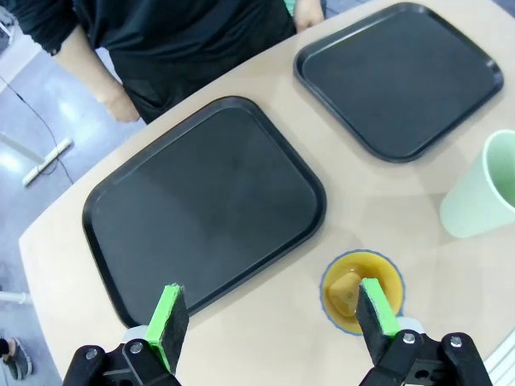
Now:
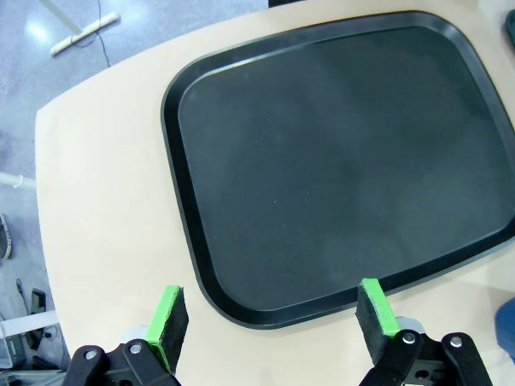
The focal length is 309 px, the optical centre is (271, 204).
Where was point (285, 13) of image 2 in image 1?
[139, 139]
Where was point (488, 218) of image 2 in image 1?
[291, 226]
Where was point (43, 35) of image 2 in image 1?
[13, 170]
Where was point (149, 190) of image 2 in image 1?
[88, 272]
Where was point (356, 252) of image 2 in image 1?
[199, 277]
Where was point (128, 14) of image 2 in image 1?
[78, 137]
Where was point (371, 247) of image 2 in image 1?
[208, 271]
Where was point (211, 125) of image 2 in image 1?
[110, 226]
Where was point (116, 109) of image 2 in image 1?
[63, 229]
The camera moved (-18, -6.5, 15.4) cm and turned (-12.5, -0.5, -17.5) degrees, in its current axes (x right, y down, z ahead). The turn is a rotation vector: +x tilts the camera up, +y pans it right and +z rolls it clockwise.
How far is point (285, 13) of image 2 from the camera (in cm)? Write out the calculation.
Match in image 1: (139, 139)
Lens distortion: too large to triangulate
Depth ≈ 30.0 cm
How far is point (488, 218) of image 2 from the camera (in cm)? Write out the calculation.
Match in image 1: (291, 226)
Lens distortion: too large to triangulate
Depth ≈ 25.1 cm
